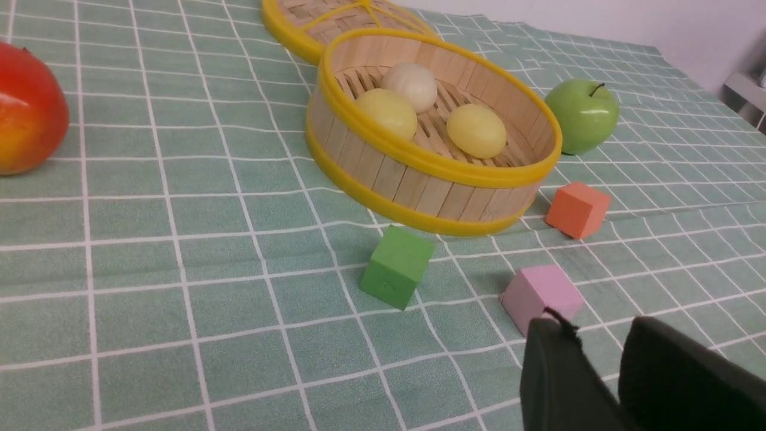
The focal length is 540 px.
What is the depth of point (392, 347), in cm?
32.6
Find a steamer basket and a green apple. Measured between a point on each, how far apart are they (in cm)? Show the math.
Steamer basket: at (450, 193), depth ≈ 39.8 cm
Green apple: at (581, 102), depth ≈ 54.0 cm
Difference across the image ≈ 17.6 cm
Depth difference = 54.0 - 39.8 = 14.2 cm
Straight-line distance = √(difference across the image² + depth difference²) = √(17.6² + 14.2²) = 22.6 cm
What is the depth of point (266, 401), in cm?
27.7
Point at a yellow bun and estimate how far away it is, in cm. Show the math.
Location: (474, 123)
Opposite edges: (450, 115), (504, 145)
Size in pixels = √((504 - 450)² + (145 - 115)²) = 62 px
Real size ≈ 5.4 cm
Depth = focal length · real size / size in pixels = 540 · 5.4 / 62 = 47.0 cm
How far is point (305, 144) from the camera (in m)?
0.450
